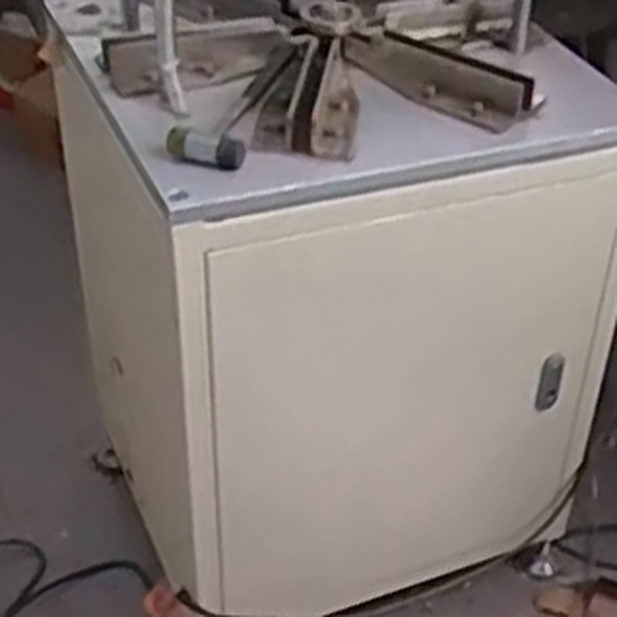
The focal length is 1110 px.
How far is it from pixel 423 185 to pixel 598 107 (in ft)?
0.676

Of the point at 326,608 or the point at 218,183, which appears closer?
the point at 218,183

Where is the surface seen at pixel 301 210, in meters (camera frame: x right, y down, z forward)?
(-0.006, -0.091, 1.045)

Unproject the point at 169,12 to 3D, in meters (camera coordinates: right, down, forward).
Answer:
(-0.132, -0.284, 1.103)

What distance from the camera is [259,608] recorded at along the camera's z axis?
1.365m

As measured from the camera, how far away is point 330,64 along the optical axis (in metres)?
1.172

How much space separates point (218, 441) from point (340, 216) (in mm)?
298

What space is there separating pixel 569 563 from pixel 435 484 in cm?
38.0

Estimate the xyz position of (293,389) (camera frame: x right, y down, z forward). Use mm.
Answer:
(-15, 87, 1208)

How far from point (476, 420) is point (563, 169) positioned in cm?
33.9

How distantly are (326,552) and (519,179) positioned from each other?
1.733 feet

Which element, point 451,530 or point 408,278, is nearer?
point 408,278

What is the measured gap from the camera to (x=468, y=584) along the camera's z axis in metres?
1.552

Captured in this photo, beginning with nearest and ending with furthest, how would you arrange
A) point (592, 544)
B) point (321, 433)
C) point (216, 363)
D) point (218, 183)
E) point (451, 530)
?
point (218, 183) < point (216, 363) < point (321, 433) < point (451, 530) < point (592, 544)

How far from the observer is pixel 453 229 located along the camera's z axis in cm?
114.1

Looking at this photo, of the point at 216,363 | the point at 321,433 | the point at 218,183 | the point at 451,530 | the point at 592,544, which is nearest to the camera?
the point at 218,183

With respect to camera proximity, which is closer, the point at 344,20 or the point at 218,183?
the point at 218,183

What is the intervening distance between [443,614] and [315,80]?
79.5 cm

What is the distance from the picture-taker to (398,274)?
3.786 ft

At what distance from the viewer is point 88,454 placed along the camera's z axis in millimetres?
1761

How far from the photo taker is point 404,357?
1239 mm

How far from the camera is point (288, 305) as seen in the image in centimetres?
112.6

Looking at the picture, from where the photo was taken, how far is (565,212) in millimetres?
1183
